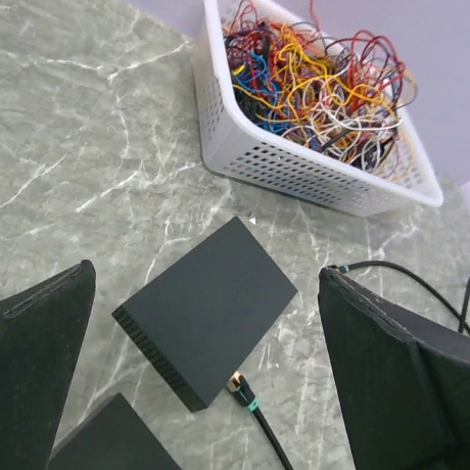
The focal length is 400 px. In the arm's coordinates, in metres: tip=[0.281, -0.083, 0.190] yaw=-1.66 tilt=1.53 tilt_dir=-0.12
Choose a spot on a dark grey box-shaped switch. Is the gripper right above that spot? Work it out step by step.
Dark grey box-shaped switch: at (196, 321)
Spot straight below the gripper: (67, 383)
Error right in the image ≈ 0.082 m
Error up in the image ≈ 0.056 m
Image right, in the arm's axes = (cos(yaw), sin(yaw)) = (cos(-1.66), sin(-1.66)) = (-0.089, -0.996)
Image up, in the arm's axes = (-sin(yaw), cos(yaw)) = (0.996, -0.089)
Move = error right · image right + error up · image up = 0.082 · (-0.089, -0.996) + 0.056 · (0.996, -0.089) = (0.048, -0.087) m
New position = tip + move = (0.281, -0.083) + (0.048, -0.087) = (0.329, -0.170) m
Length of the move = √(0.048² + (-0.087)²) = 0.099 m
Lined up (within 0.02 m)? 0.099 ≥ 0.02, so no
